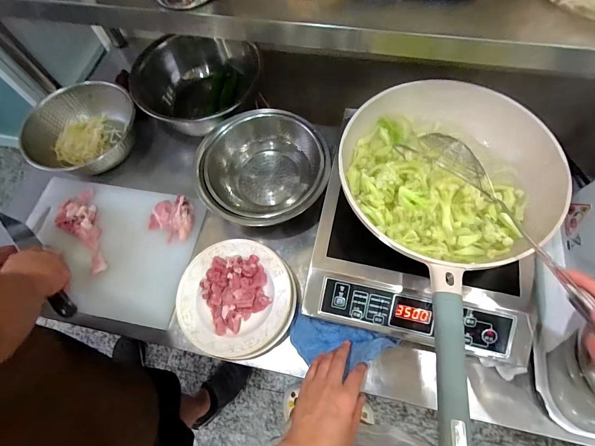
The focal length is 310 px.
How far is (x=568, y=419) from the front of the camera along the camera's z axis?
0.477 metres

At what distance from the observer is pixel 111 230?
0.681 m

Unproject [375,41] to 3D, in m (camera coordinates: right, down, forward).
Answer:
(0.170, -0.395, 0.679)

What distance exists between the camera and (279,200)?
2.235ft

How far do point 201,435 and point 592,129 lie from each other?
151.9cm

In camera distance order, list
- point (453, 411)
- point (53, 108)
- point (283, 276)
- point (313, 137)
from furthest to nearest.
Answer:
point (53, 108) > point (313, 137) > point (283, 276) > point (453, 411)

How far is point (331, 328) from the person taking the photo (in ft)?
1.841

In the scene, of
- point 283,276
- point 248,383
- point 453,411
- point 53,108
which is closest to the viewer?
point 453,411

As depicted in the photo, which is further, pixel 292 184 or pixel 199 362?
pixel 199 362

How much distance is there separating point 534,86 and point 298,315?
70.0cm

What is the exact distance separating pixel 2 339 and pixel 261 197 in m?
0.464

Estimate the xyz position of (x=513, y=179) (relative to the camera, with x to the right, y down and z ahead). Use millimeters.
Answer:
(362, -73, 522)

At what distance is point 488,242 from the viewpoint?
1.493ft

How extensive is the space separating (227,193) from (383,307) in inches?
15.08

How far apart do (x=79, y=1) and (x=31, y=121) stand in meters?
0.293

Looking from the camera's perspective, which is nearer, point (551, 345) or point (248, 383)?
point (551, 345)

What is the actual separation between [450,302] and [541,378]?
28.3cm

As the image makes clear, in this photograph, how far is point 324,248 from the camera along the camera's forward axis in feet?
1.745

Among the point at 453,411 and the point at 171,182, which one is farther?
the point at 171,182

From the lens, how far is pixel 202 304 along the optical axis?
55.8cm

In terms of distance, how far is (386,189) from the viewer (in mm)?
482

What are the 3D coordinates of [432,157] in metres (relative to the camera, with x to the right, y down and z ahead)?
(0.213, -0.103, 0.494)

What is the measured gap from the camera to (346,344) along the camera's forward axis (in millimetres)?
492
